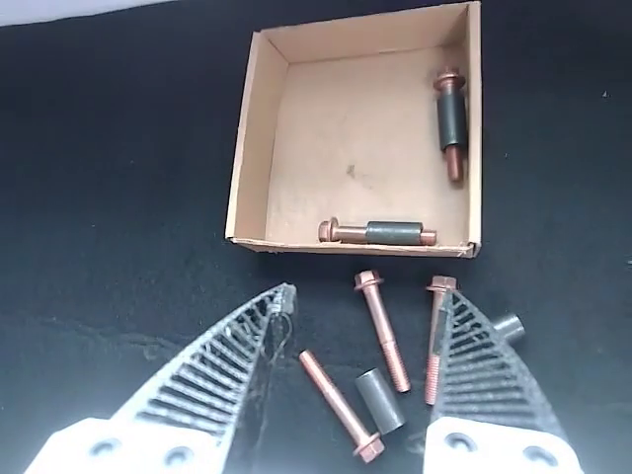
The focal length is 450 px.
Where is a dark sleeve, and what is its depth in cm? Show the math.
Pixel: (380, 400)
Opposite edges: (368, 407), (393, 394)
Size in pixels = √((393 - 368)² + (407 - 394)²) = 28 px
Actual size ≈ 1.8 cm
Distance from the camera = focal length × actual size / size in pixels = 450 × 1.8 / 28 = 28.9 cm
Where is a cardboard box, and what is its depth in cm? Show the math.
Pixel: (247, 138)
Opposite edges: (238, 124), (481, 130)
Size in pixels = √((481 - 238)² + (130 - 124)²) = 243 px
Actual size ≈ 15.4 cm
Distance from the camera = focal length × actual size / size in pixels = 450 × 15.4 / 243 = 28.5 cm
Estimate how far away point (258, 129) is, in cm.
31.4
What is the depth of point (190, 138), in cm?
38.0
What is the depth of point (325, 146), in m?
0.328
